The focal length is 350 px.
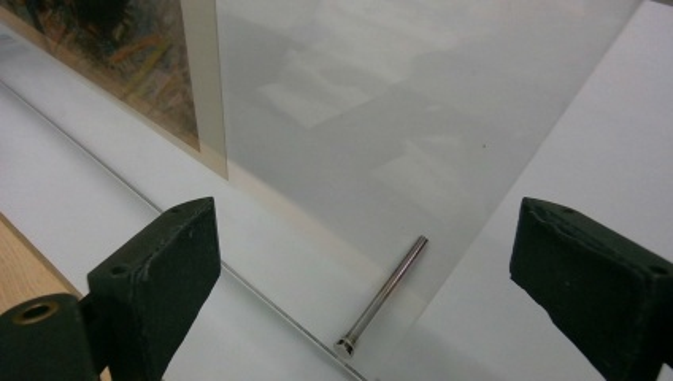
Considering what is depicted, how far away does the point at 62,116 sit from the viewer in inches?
8.12

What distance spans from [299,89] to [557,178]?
0.17 metres

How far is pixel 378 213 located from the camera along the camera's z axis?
179mm

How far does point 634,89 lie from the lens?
0.25 meters

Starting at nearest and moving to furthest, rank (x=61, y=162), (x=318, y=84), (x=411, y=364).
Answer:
1. (x=411, y=364)
2. (x=61, y=162)
3. (x=318, y=84)

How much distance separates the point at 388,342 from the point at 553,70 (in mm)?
241

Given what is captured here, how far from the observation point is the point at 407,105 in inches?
8.92

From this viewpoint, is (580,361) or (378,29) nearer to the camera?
(580,361)

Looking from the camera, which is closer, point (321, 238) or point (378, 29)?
point (321, 238)

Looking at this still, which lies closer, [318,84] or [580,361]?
[580,361]

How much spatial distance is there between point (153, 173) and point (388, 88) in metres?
0.16

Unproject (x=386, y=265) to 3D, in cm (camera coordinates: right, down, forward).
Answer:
(2.4, 3.6, 16.5)

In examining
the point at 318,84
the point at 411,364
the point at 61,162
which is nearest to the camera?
the point at 411,364

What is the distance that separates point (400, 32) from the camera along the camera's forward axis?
0.28 m

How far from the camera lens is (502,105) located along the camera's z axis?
0.23 m

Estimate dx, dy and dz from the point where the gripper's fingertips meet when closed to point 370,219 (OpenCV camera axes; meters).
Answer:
(0.009, 0.009, 0.064)

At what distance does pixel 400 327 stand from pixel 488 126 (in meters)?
0.14

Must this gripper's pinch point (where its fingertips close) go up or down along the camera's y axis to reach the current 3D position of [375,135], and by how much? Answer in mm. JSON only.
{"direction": "up", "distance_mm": 39}

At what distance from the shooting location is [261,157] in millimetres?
195

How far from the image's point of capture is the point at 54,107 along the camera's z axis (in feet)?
0.69

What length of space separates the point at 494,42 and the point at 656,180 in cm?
15.3

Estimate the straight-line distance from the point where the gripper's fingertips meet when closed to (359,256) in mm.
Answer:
58

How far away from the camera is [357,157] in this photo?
0.648 feet

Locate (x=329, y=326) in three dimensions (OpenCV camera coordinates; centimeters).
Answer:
(-0.3, 5.9, 14.8)

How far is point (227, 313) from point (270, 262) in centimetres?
2.9

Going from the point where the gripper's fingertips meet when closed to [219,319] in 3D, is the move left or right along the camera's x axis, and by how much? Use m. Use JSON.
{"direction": "left", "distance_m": 0.061}

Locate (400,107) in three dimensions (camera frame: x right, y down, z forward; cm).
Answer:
(4.2, -5.4, 22.5)
